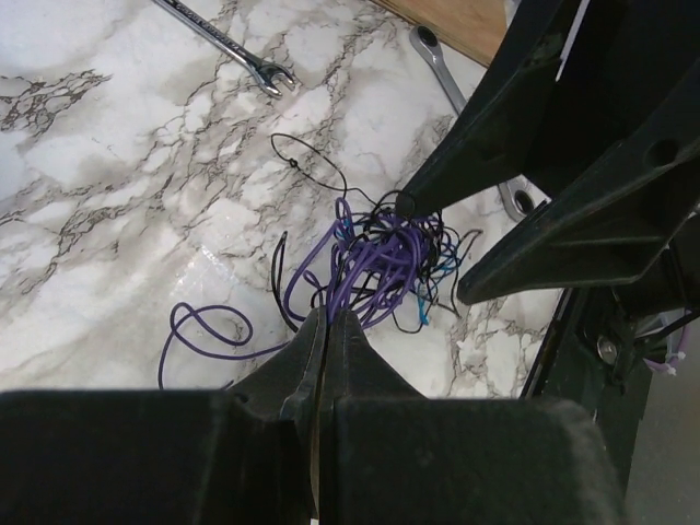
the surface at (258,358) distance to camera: 26 centimetres.
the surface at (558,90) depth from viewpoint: 18 centimetres.
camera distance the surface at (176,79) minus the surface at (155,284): 5 centimetres.
